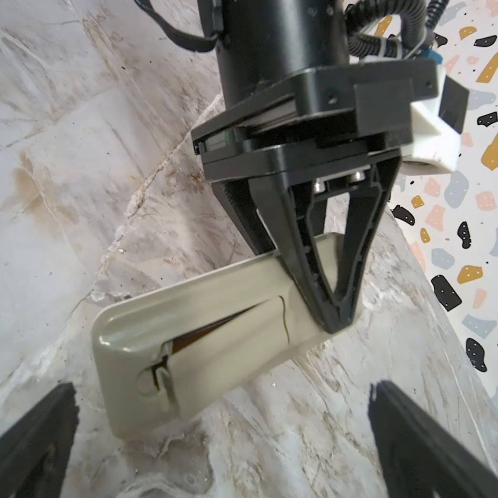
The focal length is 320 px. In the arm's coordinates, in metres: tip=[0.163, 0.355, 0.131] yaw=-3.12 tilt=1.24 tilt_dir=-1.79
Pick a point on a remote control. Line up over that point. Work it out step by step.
Remote control: pixel (205, 333)
Spot straight below the gripper: (167, 418)
Offset right in the picture ≈ 0.006 m
Offset up in the picture ≈ 0.025 m
Picture right, in the arm's axes = (cos(yaw), sin(yaw)) = (cos(-3.12), sin(-3.12)) = (-1.000, -0.022)
Picture up, in the arm's axes = (-sin(yaw), cos(yaw)) = (0.022, -1.000)
Move = offset right × picture right + offset up × picture up = 0.006 × (-1.000, -0.022) + 0.025 × (0.022, -1.000) = (-0.005, -0.025) m
New position = tip + move = (0.163, 0.355) + (-0.005, -0.025) = (0.158, 0.330) m
Length of the move = √((-0.005)² + (-0.025)²) = 0.025 m
Already lined up (within 0.02 m)? 0.025 ≥ 0.02, so no
